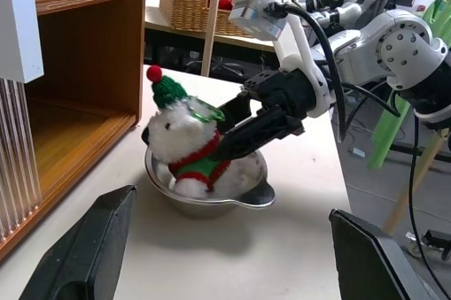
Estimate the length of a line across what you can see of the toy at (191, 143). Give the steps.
Physical span ≈ 12.2 cm
Opposite edges: (152, 86), (229, 197)
Span in the image = sqrt((229 - 152)^2 + (197 - 86)^2) = 135 px
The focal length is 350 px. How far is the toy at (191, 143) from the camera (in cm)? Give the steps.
Depth = focal length * physical span / span in the image = 350 * 12.2 / 135 = 31.6 cm
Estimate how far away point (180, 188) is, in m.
0.31
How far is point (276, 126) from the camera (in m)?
0.30
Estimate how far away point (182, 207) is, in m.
0.31
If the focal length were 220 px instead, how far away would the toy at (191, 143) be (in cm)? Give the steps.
Depth = focal length * physical span / span in the image = 220 * 12.2 / 135 = 19.9 cm
